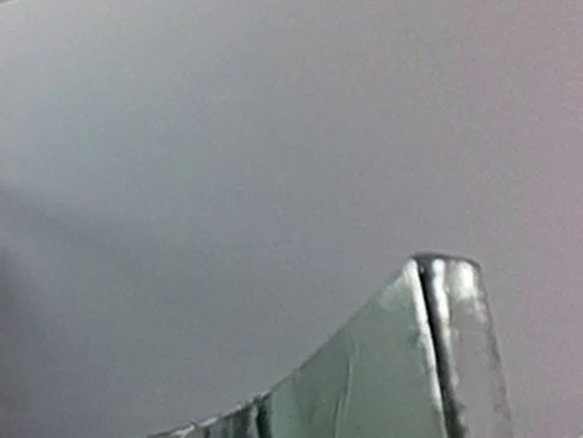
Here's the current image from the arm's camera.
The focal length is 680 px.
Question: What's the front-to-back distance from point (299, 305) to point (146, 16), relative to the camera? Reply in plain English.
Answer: 0.103 metres.

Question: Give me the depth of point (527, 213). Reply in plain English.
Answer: I'd say 0.578 metres.

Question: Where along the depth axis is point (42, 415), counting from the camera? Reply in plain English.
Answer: That's 0.625 metres.

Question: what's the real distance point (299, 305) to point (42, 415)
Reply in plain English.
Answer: Best guess: 0.283 metres.

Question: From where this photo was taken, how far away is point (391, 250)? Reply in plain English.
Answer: The camera is 0.595 metres from point (391, 250).

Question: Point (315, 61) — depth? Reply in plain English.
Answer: It's roughly 0.649 metres from the lens.

